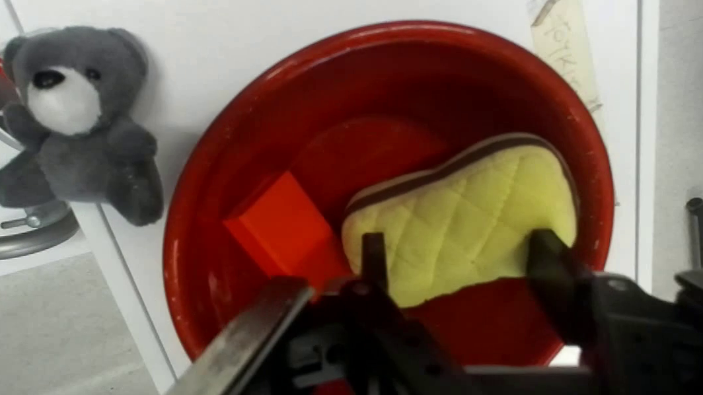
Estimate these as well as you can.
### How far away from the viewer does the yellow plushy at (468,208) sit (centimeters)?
16.4

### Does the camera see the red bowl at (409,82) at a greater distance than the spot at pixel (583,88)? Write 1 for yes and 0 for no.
0

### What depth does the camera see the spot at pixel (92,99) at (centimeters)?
14.9

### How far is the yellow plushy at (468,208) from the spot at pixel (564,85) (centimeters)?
5.2

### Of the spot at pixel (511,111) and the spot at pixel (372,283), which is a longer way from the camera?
spot at pixel (511,111)

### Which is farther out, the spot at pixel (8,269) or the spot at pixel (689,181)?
spot at pixel (689,181)

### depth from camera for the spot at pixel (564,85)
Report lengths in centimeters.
16.0

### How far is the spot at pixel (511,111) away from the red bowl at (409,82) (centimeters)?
4.0

